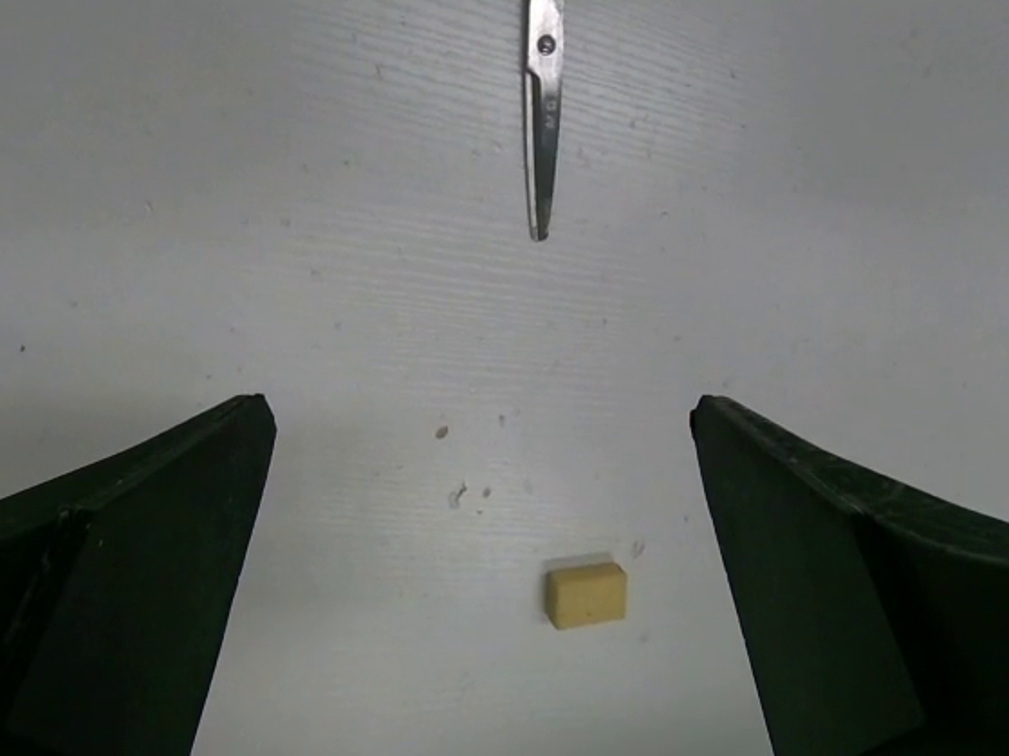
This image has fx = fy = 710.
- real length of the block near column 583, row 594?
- 3.5 cm
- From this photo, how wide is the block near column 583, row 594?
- 2.4 cm
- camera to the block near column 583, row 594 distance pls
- 29.9 cm
